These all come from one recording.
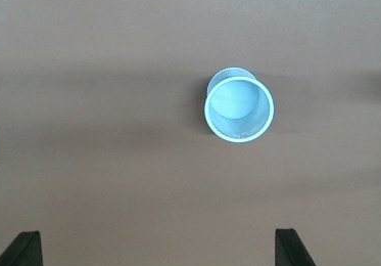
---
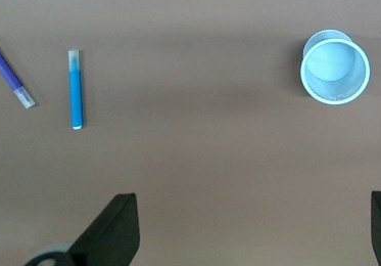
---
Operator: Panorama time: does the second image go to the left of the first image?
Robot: Yes.
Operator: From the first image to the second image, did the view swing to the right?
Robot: No.
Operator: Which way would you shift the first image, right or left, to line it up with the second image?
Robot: Right.
